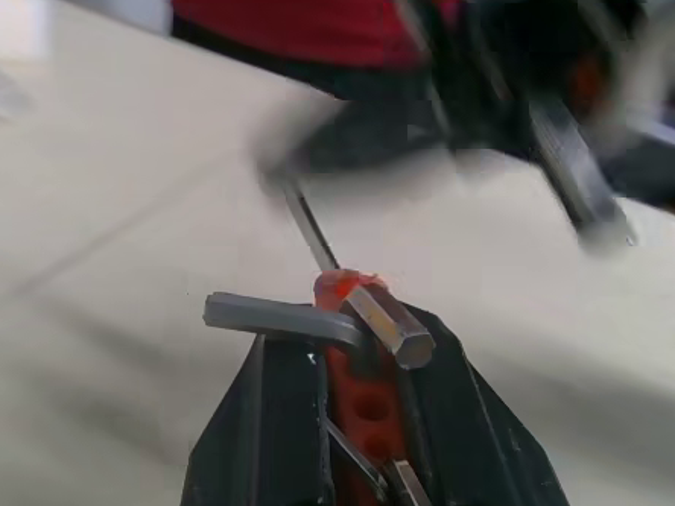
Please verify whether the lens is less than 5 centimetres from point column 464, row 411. no
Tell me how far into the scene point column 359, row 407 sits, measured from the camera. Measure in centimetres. I'd say 7.6 centimetres.
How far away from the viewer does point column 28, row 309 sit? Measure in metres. I'd estimate 0.239 metres.
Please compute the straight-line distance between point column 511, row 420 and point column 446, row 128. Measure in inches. That's roughly 4.6 inches.
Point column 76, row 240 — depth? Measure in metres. Roughly 0.290 metres.
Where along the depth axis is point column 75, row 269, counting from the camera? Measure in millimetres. Roughly 270 millimetres from the viewpoint.
